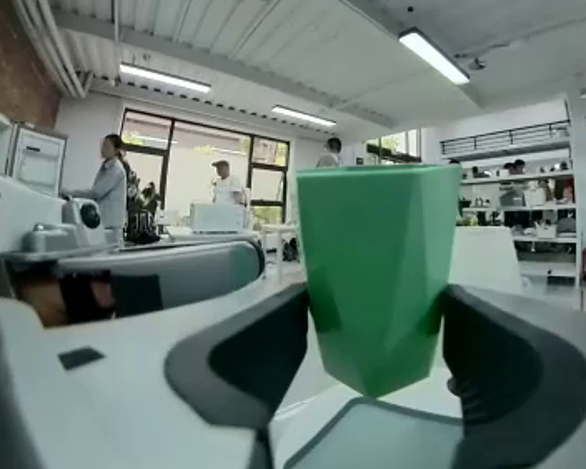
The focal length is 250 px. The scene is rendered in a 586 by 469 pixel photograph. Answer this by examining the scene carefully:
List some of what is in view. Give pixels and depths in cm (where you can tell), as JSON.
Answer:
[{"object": "tray", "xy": [373, 463]}, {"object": "cup", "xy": [377, 270], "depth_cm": 8.0}]

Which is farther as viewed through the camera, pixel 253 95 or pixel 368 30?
pixel 253 95

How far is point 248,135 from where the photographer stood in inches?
221.09

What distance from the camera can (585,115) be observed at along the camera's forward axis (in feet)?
5.181

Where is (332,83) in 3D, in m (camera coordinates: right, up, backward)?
(0.513, 2.306, -3.396)

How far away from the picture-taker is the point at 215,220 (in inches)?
95.95

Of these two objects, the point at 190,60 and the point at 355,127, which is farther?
the point at 355,127

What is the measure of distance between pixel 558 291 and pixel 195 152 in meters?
6.541

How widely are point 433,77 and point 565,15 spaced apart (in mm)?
1909

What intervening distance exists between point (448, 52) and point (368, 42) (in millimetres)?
1012

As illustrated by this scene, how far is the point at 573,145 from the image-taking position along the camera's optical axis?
1.719 m

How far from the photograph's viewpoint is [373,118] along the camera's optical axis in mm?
4215

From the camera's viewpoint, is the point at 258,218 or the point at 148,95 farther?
the point at 258,218

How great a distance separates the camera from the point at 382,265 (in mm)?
79

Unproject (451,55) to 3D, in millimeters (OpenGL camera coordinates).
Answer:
(1822, 2086, -2053)

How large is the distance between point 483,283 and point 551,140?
10.995 feet

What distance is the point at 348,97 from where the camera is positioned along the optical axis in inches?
149.84

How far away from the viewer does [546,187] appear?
224.1 cm
